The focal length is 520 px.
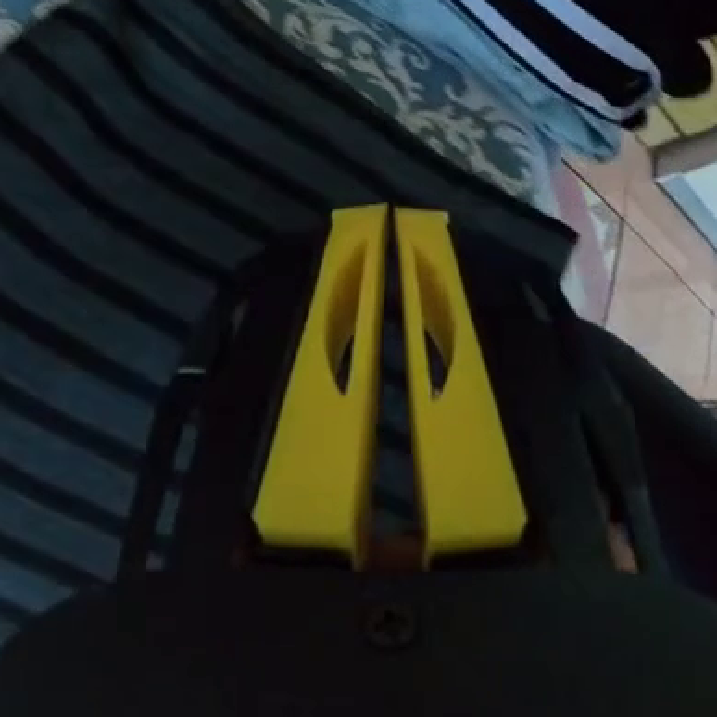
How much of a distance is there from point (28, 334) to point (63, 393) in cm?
3.2

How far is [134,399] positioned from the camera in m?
0.243

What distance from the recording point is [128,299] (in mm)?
245

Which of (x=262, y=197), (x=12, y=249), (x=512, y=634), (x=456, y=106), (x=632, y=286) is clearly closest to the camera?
(x=512, y=634)

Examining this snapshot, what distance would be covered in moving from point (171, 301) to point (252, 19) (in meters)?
0.174

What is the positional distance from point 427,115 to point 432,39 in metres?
0.069

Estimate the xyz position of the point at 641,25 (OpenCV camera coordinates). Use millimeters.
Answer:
(211, -234, 292)

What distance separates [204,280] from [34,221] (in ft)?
0.301

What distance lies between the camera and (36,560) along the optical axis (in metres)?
0.218

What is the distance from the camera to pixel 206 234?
0.267 metres

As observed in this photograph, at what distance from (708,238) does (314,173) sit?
207.8 cm

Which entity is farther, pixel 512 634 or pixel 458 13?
pixel 458 13

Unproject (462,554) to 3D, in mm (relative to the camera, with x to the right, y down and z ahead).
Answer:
(14, 27, 69)

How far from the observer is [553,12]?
0.293 metres

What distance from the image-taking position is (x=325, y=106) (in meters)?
0.294

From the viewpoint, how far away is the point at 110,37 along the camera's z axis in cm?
22.1

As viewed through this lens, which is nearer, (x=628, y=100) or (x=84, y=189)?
(x=84, y=189)

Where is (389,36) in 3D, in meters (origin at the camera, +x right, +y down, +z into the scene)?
(0.023, -0.250, 0.355)

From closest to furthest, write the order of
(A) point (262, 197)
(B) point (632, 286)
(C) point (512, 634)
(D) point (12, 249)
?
(C) point (512, 634), (D) point (12, 249), (A) point (262, 197), (B) point (632, 286)

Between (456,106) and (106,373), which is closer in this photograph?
(106,373)

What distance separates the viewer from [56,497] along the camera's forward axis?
8.86 inches

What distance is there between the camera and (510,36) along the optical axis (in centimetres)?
31.9

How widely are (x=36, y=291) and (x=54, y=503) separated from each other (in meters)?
0.099
